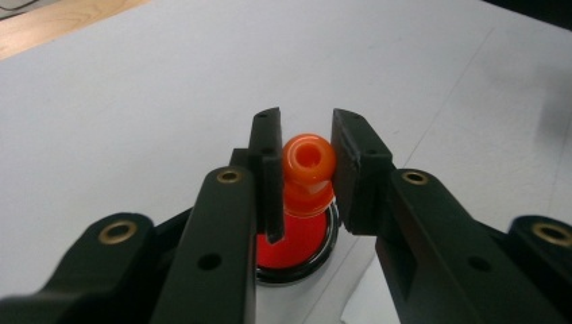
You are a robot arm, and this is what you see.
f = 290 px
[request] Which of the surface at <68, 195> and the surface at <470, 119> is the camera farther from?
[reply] the surface at <470, 119>
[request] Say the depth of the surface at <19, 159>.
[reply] 7.2 inches
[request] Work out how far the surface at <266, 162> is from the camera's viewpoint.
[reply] 3.0 inches
